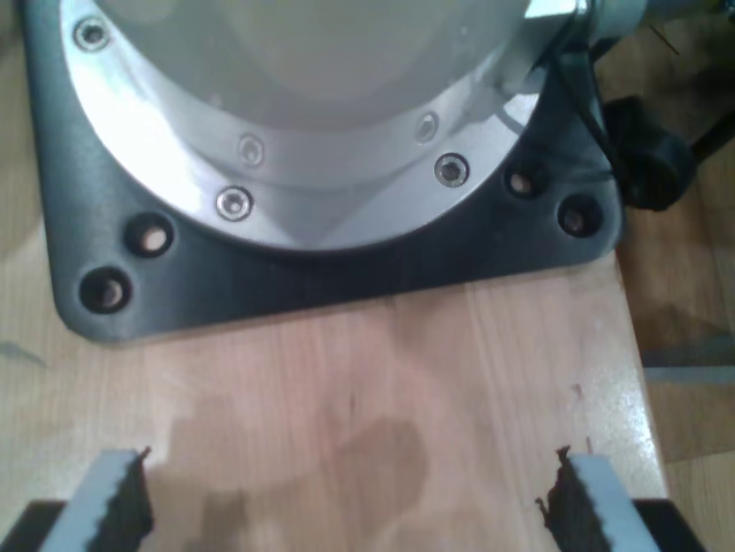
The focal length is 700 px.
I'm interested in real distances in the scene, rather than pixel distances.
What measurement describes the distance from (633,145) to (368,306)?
83mm

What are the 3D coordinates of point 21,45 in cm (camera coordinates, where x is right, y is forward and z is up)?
(-9.2, 18.7, 6.2)

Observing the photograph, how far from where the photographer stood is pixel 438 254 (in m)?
0.185

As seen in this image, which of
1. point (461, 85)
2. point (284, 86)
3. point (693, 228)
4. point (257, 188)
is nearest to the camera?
point (284, 86)

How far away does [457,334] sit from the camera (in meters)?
0.187

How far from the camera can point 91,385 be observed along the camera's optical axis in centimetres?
17.8

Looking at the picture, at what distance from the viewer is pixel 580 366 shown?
0.190m

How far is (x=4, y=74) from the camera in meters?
0.186

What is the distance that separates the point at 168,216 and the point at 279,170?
0.036 meters

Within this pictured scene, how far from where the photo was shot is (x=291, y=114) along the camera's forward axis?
5.40 inches

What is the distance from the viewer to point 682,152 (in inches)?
7.46

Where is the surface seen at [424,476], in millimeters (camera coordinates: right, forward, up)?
(14, 183, -51)

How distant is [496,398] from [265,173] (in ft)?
0.275

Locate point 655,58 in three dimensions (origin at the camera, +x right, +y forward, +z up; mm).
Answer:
(415, 1025, 323)

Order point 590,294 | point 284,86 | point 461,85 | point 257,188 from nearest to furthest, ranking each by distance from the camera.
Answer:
1. point 284,86
2. point 461,85
3. point 257,188
4. point 590,294

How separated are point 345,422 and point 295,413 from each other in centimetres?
1.3

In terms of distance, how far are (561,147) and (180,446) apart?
12.7 centimetres

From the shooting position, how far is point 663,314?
95.6cm

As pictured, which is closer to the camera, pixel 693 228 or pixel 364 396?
pixel 364 396

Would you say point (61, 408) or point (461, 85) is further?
point (61, 408)

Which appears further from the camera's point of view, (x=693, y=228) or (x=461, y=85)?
(x=693, y=228)

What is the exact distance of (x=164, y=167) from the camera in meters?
0.169

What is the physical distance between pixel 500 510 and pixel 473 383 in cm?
3.3
